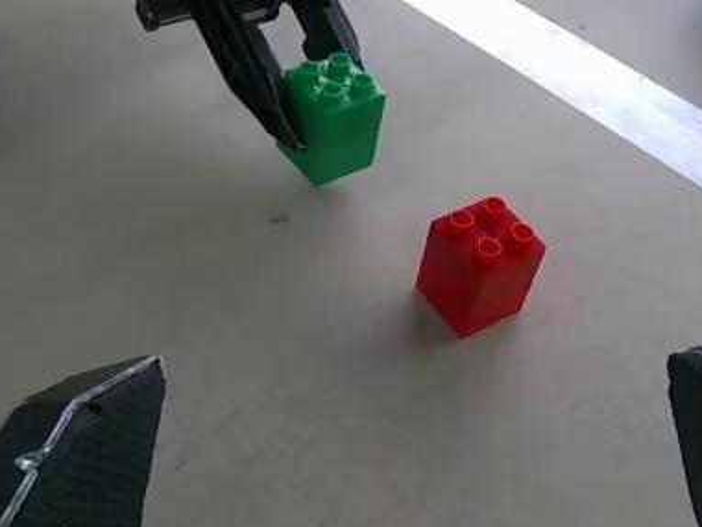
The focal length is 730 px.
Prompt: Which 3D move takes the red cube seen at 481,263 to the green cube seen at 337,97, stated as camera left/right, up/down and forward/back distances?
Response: 50mm to the left, 65mm up, 30mm forward

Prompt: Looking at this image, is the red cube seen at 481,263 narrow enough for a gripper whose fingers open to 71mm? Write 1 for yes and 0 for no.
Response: 1

